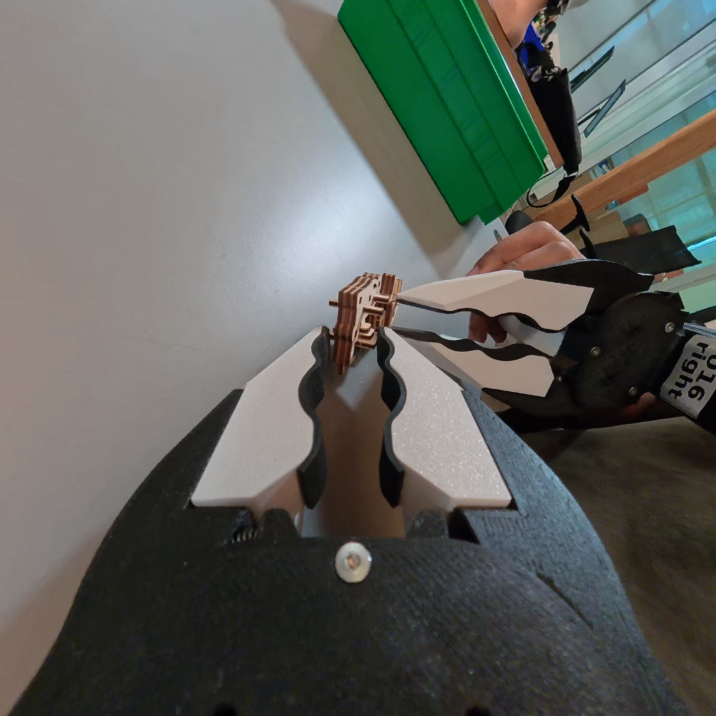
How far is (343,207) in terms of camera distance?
22.9 cm

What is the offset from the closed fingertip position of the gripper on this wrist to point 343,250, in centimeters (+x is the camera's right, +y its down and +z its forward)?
(-1.0, -6.2, 6.0)

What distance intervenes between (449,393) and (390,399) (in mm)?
23

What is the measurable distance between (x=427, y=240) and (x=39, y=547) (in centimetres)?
33.1

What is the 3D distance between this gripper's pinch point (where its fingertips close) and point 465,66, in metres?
0.331

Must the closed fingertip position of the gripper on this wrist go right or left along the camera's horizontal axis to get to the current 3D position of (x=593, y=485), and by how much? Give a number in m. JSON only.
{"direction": "right", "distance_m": 0.174}

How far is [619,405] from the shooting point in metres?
0.183

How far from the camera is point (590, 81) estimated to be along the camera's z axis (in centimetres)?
441.5

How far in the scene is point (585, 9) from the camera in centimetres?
424.4

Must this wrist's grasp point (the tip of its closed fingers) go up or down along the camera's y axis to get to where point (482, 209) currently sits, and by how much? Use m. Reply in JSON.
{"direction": "up", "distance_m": 0.168}

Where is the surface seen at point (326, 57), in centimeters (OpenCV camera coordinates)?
(-3.0, -28.8, 28.7)

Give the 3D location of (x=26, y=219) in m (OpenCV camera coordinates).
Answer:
(-0.111, -0.047, 0.101)

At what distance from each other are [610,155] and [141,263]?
5.547 meters

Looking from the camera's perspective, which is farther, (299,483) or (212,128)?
(212,128)

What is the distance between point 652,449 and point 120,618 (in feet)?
1.015

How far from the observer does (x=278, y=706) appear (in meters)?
0.037

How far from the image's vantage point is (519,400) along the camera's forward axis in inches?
7.05

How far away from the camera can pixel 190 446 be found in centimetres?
7.5

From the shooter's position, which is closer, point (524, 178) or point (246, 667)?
point (246, 667)

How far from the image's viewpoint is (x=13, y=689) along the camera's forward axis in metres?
0.072

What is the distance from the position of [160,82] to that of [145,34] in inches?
1.18

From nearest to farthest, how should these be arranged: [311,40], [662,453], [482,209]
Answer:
1. [662,453]
2. [311,40]
3. [482,209]

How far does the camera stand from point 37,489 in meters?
0.084

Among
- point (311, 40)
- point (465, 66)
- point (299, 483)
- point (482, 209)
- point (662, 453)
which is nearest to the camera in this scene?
point (299, 483)

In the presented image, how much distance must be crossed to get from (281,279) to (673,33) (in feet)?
23.303

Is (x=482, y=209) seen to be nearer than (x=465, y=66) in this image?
No

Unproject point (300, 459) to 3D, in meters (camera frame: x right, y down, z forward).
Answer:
(-0.014, 0.024, 0.072)
